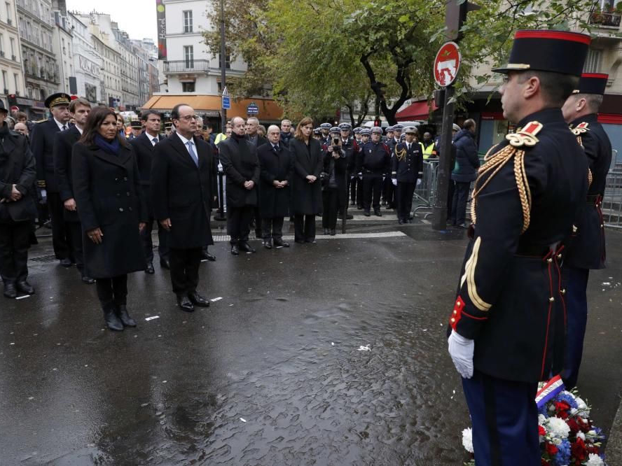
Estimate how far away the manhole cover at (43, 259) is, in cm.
765.4
